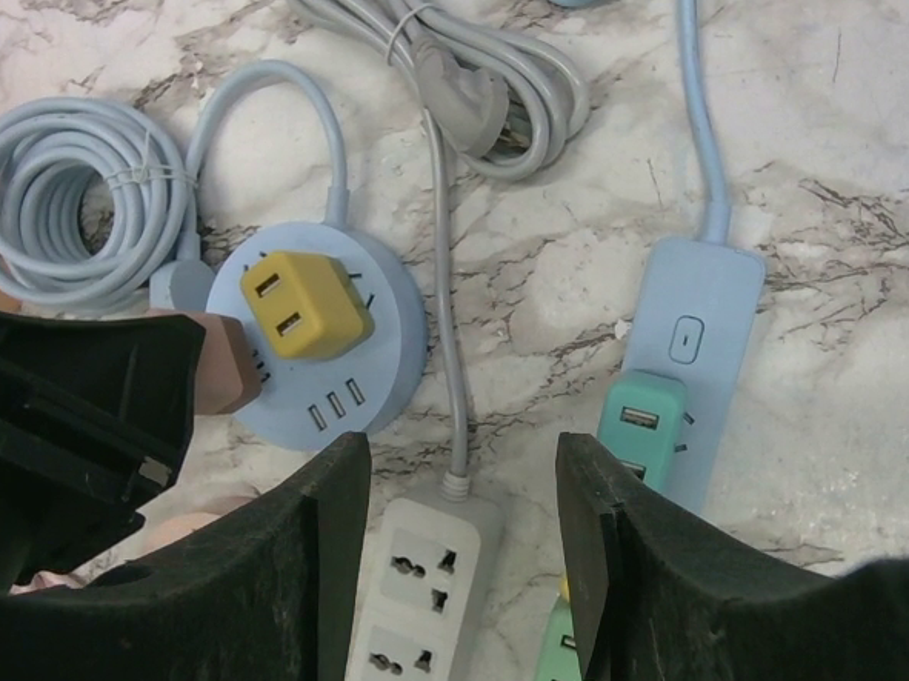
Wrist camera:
- Would packing the plug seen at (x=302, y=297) away shrink the tally of items left of the gripper in the camera's view?
(A) yes
(B) no
- A
- To touch the plug and then the white power strip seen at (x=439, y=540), should the gripper travel to the right or left?
(A) right
(B) left
- A
- In a coordinate system for this image where y increases upward, would the plug get a higher y value than the white power strip?
(A) yes
(B) no
- A
